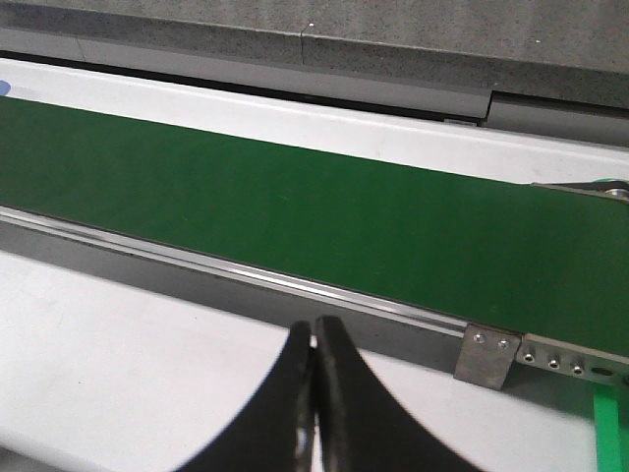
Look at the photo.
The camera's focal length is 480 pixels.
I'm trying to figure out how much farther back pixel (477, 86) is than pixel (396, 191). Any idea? around 12.9 centimetres
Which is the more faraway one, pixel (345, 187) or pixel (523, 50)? pixel (523, 50)
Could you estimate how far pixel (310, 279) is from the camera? around 34.2 centimetres
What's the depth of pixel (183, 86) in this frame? around 67.2 centimetres
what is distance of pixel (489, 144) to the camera around 55.3 centimetres
